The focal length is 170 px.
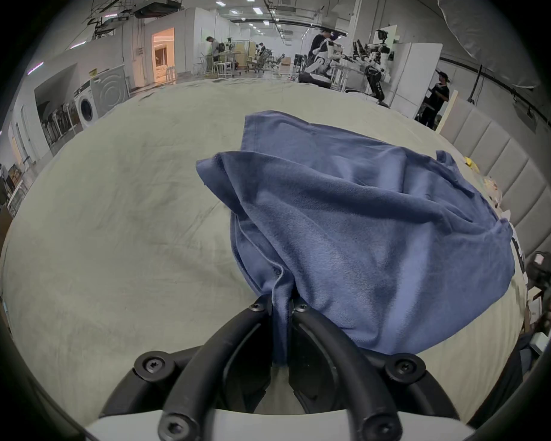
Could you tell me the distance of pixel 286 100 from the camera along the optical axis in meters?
0.344

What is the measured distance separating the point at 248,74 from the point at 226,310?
589.6 centimetres

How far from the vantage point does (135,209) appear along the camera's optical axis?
0.388 ft

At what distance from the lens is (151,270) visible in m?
0.092

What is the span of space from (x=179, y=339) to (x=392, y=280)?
146 mm

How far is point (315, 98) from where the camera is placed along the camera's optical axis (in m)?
0.415

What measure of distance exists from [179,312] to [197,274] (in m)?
0.026

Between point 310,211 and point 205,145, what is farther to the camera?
point 205,145

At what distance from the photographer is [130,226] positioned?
10.9 cm

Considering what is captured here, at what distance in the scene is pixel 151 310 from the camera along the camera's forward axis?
0.250ft

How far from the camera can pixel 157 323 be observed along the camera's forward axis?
7.2 cm

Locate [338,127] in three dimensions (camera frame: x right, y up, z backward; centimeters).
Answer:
(11.5, 17.3, -27.1)

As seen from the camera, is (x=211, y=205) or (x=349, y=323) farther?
(x=211, y=205)

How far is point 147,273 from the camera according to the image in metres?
0.090

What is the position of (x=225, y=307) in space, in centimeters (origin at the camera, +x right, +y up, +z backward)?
(-2.9, -4.9, -8.6)

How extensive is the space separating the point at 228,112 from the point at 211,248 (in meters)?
0.264

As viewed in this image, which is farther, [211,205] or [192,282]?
[211,205]

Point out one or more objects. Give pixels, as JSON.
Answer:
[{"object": "warm orange-lit doorway", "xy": [163, 54]}, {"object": "washing machine", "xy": [85, 107]}]
